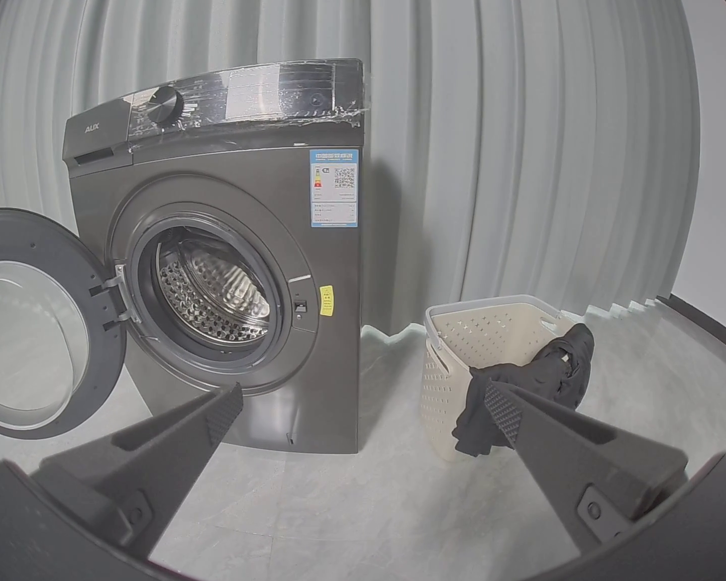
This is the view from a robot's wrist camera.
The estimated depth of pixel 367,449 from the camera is 67.3 cm.
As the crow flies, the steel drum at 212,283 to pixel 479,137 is 99.6 cm.
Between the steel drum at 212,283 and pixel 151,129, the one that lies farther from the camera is the steel drum at 212,283.
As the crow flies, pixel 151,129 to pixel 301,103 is 24.5 cm.
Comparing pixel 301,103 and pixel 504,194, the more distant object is pixel 504,194.
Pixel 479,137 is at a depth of 78.7 cm.
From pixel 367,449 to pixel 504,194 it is 97.0 cm.
